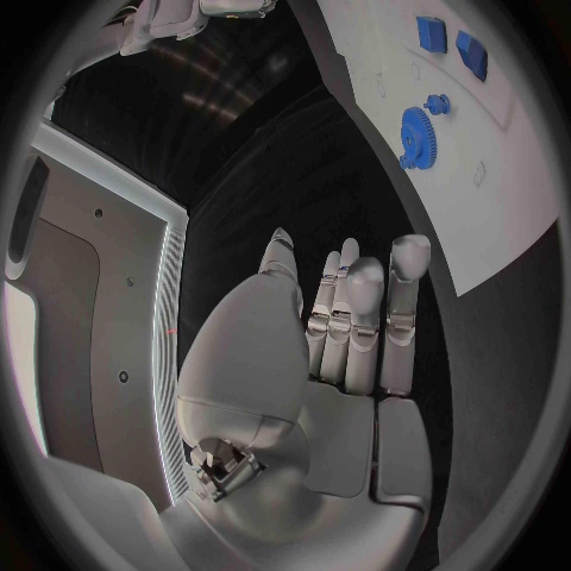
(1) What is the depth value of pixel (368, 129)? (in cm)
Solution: 30 cm
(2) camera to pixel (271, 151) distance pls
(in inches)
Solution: 33 in
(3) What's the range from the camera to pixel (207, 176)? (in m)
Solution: 1.24 m
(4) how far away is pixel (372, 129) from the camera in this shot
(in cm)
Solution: 28 cm
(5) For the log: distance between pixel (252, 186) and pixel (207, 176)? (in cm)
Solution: 70 cm
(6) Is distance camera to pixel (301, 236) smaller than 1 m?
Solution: yes
